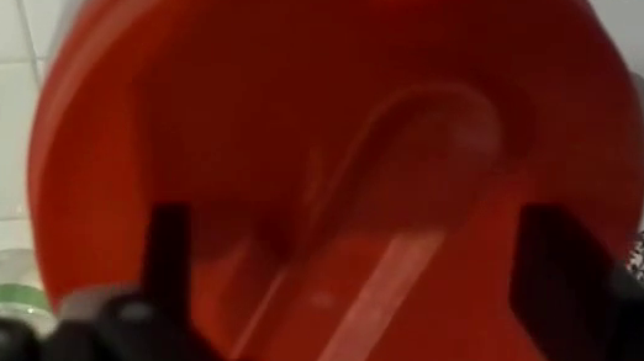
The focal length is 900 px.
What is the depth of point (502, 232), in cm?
16.8
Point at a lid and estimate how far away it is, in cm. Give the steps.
Position in the image: (342, 79)
Edge pixels: (82, 9), (513, 231)
Size in pixels = √((513 - 82)² + (231 - 9)²) = 485 px
Real size ≈ 8.9 cm
Distance from the camera = focal length · real size / size in pixels = 900 · 8.9 / 485 = 16.5 cm
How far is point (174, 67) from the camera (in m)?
0.15
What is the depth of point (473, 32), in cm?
14.9
